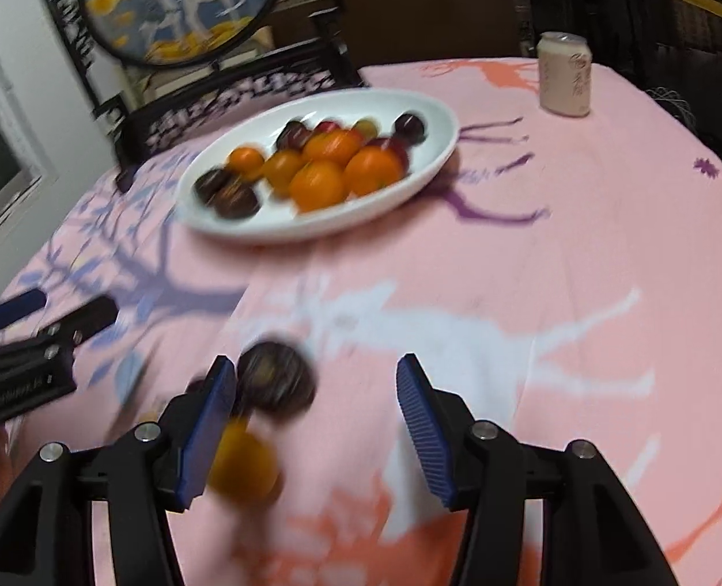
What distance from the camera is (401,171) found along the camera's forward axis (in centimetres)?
22.6

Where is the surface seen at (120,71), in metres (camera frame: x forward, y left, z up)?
(1.035, 1.005, 0.951)

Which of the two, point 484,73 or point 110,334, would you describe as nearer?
point 110,334

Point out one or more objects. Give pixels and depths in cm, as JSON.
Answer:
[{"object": "white oval plate", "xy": [433, 125], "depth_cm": 29.2}, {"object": "loose dark fruit", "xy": [276, 378], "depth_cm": 15.7}, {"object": "pale drink can", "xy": [565, 73], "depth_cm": 27.5}, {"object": "orange", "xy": [244, 464], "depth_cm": 12.1}]

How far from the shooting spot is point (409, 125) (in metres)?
0.285

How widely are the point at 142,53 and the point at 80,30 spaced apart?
0.388 ft

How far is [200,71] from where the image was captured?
1052mm

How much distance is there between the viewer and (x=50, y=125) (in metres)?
0.817

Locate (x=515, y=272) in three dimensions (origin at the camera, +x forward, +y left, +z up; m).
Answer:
(0.193, -0.090, 0.011)

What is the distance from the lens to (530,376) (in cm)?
15.1

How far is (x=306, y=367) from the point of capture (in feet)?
0.533

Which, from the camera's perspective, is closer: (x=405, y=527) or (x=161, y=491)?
(x=161, y=491)

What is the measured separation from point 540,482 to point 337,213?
0.172 metres

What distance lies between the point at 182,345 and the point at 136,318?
0.061 m

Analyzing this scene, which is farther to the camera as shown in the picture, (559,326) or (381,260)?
(381,260)

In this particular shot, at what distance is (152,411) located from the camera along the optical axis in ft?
0.567

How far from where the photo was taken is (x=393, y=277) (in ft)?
0.691

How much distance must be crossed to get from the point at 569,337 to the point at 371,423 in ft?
0.354
